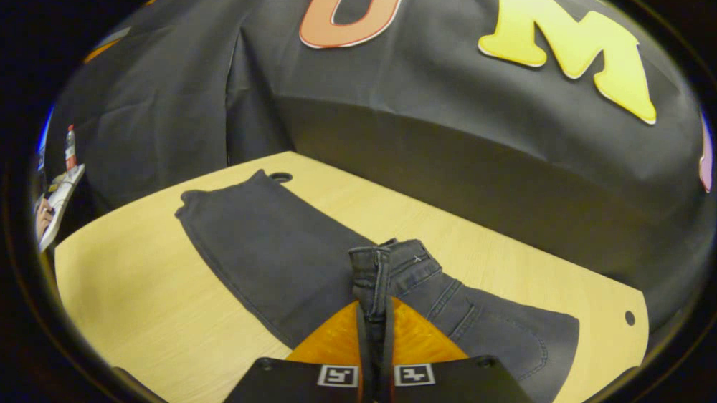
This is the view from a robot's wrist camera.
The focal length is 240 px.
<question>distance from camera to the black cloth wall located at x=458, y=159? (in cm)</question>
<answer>42 cm</answer>
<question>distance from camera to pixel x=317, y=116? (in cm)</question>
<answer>55 cm</answer>
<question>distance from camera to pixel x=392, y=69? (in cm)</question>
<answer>39 cm</answer>
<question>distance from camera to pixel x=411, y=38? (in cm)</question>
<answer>34 cm</answer>
